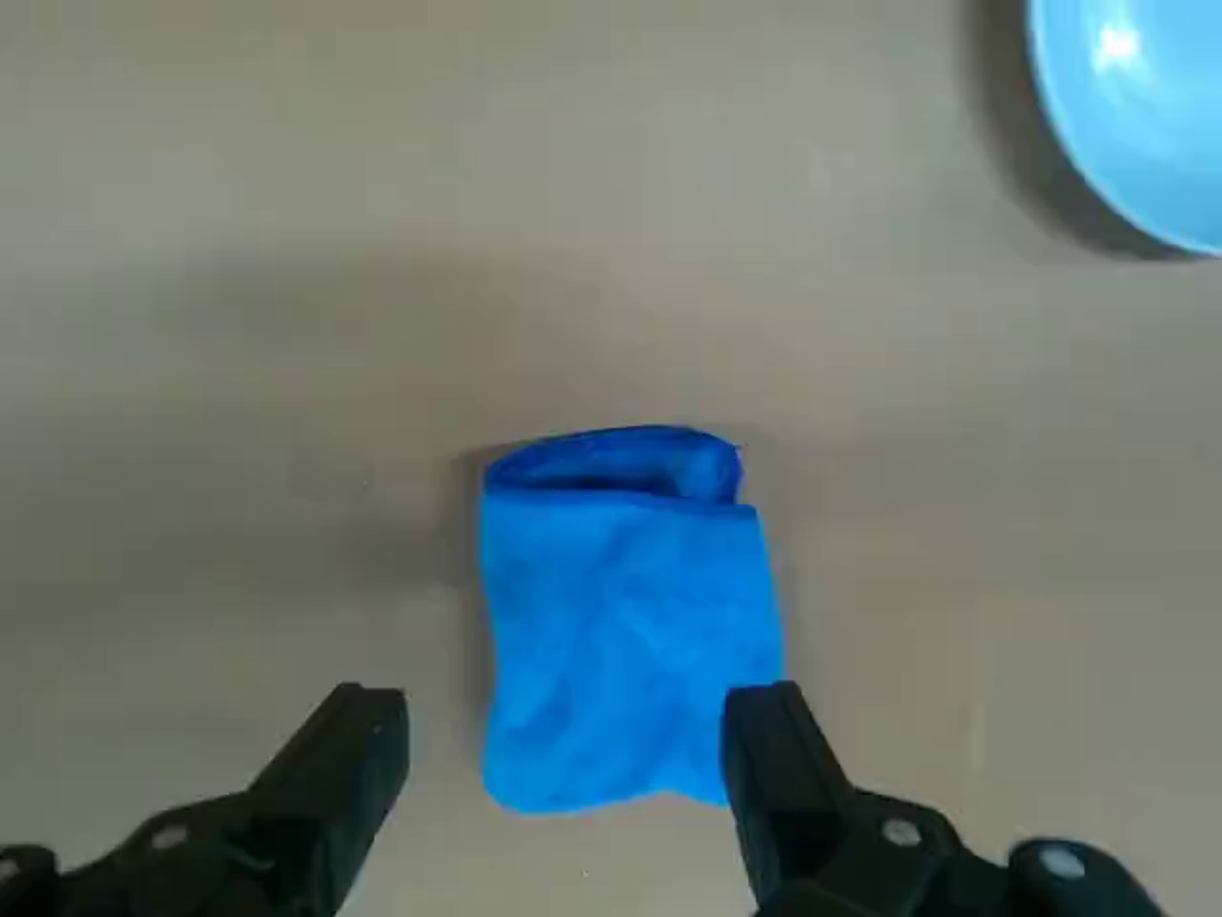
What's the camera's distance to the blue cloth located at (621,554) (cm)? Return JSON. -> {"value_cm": 26.2}
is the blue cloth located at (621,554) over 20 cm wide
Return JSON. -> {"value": false}
